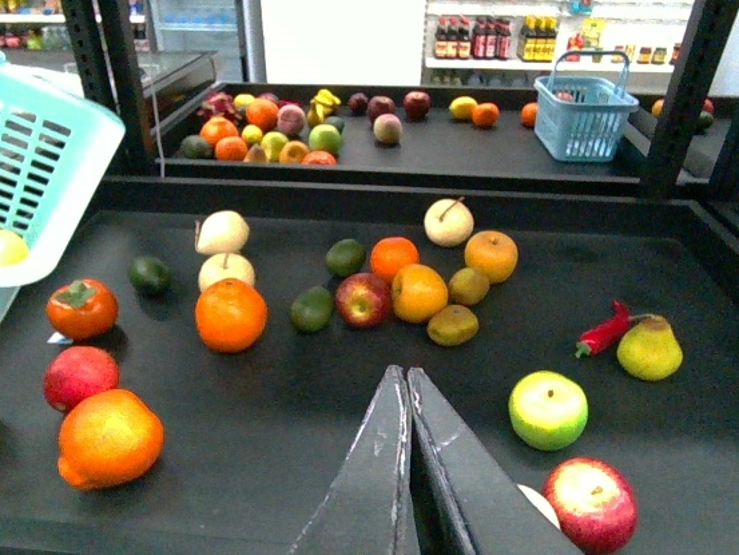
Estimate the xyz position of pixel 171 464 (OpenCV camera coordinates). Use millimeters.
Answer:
(-214, 202, 570)

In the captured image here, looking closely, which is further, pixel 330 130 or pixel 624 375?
pixel 330 130

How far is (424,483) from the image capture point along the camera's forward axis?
0.269 feet

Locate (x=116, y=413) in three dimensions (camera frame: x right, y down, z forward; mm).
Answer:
(-251, 136, 523)

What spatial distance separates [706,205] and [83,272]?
1.18m

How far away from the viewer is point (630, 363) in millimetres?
693

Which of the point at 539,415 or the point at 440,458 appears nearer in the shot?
the point at 440,458

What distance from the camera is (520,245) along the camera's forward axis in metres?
1.01

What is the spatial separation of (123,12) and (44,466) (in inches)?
29.94

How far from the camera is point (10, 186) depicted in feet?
1.79

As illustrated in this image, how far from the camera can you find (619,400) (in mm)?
671

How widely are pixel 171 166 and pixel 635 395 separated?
3.223 ft

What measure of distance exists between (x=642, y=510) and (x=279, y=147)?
3.529ft

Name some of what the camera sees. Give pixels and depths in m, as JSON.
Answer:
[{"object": "green apple", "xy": [548, 408], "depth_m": 0.578}, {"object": "basket wall", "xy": [10, 155], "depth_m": 0.530}, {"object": "pear", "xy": [651, 349], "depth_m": 0.672}, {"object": "small blue basket", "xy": [583, 115], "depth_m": 1.382}, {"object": "red chili", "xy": [606, 332], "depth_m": 0.748}, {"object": "red apple", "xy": [595, 503], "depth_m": 0.476}]

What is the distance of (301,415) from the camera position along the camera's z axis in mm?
636

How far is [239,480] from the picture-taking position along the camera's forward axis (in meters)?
0.56

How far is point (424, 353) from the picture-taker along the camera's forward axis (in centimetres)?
73.8

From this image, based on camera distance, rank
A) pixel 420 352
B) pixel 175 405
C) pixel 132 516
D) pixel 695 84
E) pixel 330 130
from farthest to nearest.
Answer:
pixel 330 130
pixel 695 84
pixel 420 352
pixel 175 405
pixel 132 516
